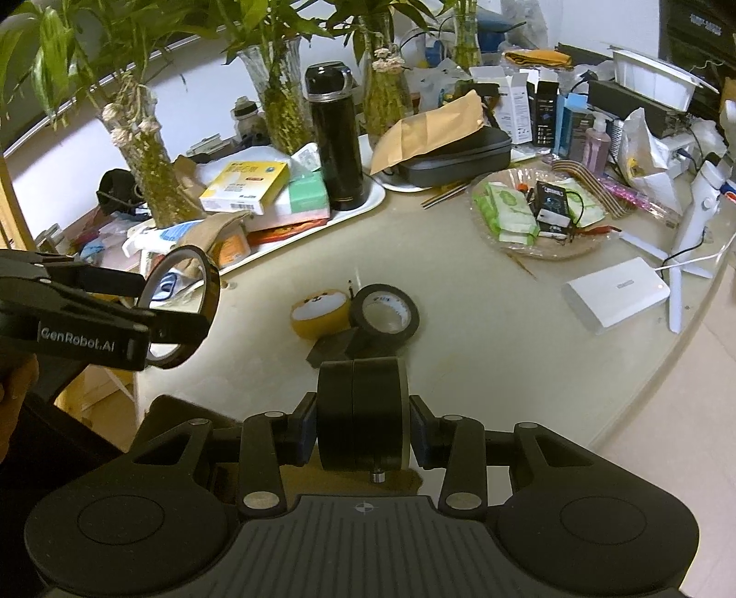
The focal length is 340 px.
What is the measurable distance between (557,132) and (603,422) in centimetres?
61.5

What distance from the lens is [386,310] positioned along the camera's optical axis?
0.365 m

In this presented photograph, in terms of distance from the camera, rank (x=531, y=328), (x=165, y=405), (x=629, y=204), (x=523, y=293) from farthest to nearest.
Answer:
(x=629, y=204) → (x=523, y=293) → (x=531, y=328) → (x=165, y=405)

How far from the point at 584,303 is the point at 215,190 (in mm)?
530

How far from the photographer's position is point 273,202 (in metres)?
0.483

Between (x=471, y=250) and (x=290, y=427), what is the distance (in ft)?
1.358

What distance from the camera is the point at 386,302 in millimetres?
369

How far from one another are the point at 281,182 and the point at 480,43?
3.213 ft

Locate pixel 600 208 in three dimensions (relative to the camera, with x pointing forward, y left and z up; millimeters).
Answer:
(431, -376, 177)

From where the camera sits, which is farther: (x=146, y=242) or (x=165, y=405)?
(x=146, y=242)

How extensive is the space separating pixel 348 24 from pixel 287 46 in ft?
0.488

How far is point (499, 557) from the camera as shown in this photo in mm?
41

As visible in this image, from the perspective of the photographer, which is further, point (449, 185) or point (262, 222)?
point (449, 185)

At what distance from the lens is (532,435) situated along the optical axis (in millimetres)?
80

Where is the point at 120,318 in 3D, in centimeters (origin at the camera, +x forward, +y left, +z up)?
(11.9, 10.2, 0.1)

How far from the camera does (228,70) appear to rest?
78.2cm

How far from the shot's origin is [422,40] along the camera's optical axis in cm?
92.7

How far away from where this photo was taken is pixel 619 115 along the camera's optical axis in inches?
18.80

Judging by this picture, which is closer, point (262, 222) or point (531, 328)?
point (531, 328)

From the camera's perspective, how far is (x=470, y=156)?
49.3 cm

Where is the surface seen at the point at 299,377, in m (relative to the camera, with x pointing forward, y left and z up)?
(0.358, 0.068, -0.061)

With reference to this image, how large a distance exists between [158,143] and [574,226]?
2.260ft

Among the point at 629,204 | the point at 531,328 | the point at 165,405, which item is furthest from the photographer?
the point at 629,204
